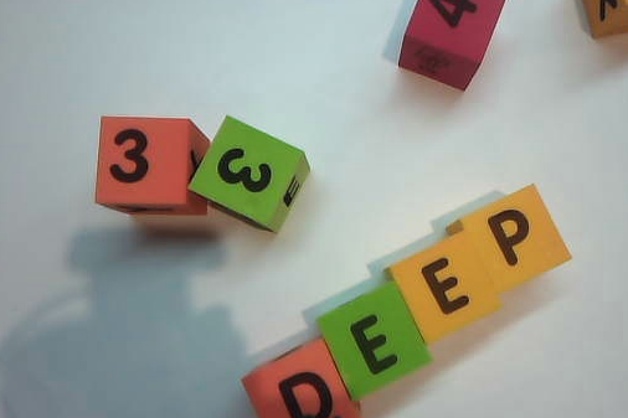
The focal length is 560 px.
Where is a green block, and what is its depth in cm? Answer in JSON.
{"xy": [371, 335], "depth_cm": 32.0}
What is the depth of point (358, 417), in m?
0.31
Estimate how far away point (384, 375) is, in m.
0.32
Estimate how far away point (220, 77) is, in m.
0.39
